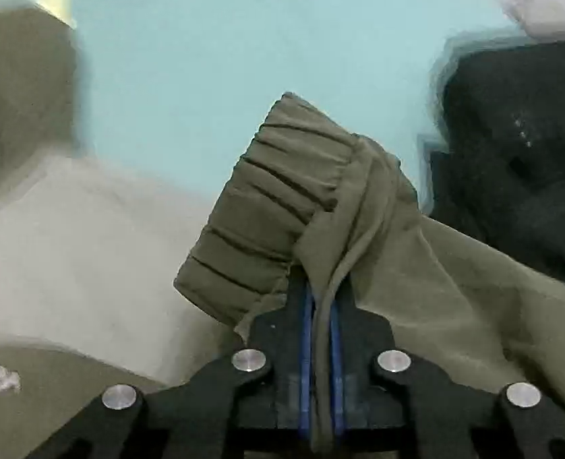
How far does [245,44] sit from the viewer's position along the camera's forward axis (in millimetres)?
492

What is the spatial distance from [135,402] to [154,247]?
20.7 centimetres

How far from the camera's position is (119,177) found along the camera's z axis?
31.1 cm

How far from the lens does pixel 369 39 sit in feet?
1.72

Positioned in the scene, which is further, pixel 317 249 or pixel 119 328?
pixel 119 328

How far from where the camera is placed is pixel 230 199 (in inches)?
4.73

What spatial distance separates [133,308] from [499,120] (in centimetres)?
28.2

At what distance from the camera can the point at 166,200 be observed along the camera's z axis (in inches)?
11.91

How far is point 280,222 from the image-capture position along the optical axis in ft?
0.38

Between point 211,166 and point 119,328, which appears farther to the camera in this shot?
point 211,166

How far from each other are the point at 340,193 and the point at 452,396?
0.216ft

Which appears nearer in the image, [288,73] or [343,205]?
[343,205]

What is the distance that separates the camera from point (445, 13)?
2.054 ft

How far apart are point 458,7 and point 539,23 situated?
111.7 cm

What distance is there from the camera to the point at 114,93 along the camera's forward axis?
0.41 m

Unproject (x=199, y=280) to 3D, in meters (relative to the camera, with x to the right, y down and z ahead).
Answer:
(-0.027, 0.017, 0.131)

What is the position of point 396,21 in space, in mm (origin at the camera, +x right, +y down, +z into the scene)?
(179, -326, 575)

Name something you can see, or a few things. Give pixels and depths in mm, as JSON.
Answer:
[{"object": "bed", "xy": [251, 51], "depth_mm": 482}, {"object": "sleeve", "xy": [292, 187], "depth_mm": 118}]
